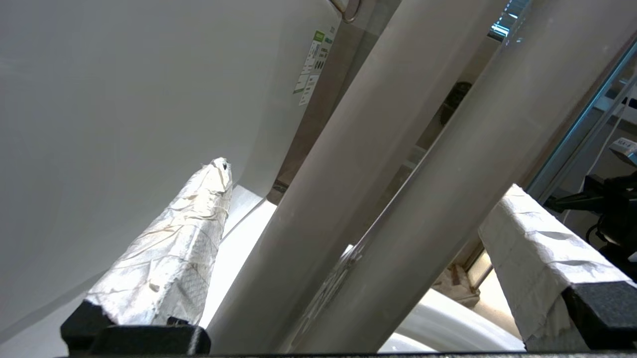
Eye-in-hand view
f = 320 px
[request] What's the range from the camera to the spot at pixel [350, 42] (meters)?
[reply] It's about 0.949 meters away.
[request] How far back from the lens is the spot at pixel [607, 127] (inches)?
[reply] Its depth is about 38.2 inches.
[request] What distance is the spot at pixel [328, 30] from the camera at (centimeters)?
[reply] Approximately 35.5 centimeters.
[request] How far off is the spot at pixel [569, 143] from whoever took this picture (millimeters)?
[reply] 1007 millimeters.
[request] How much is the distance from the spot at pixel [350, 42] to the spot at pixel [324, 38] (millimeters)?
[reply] My estimate is 650 millimeters.
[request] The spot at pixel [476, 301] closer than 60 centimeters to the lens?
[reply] nope
